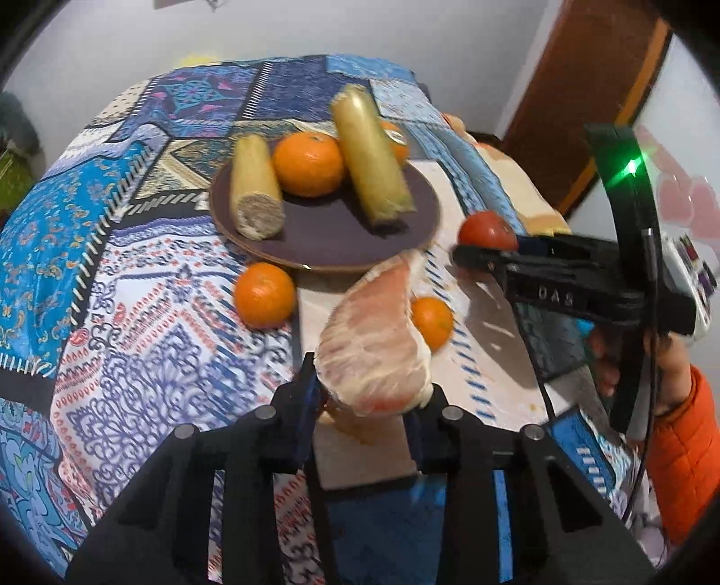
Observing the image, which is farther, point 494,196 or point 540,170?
point 540,170

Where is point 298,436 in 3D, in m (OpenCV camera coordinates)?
(-0.018, 0.043, 0.071)

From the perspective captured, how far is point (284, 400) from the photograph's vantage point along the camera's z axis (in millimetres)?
84

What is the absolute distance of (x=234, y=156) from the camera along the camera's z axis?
18.6 centimetres

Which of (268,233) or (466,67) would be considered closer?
(268,233)

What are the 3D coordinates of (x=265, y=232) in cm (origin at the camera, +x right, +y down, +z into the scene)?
(-6.2, -3.7, 17.0)

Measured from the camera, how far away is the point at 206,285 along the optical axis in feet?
0.522

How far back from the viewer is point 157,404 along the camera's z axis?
0.109m

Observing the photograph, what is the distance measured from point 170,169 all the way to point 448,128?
0.419 m

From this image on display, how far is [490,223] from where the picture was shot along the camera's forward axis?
0.610ft

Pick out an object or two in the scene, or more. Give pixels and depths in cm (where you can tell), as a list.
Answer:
- brown door (585,90)
- red tomato (486,230): 18.5 cm
- dark purple plate (324,243): 19.1 cm
- smaller orange (264,295): 14.0 cm
- peeled pomelo wedge (374,338): 9.0 cm

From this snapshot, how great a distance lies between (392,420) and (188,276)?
6.10 inches

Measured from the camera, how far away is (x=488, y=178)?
12.03 inches

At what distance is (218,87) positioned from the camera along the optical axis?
32.6 cm

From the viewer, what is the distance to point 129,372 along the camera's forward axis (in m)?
0.114

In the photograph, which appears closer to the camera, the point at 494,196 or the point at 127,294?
the point at 127,294

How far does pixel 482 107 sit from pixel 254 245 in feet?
6.971

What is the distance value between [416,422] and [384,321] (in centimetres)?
3.6
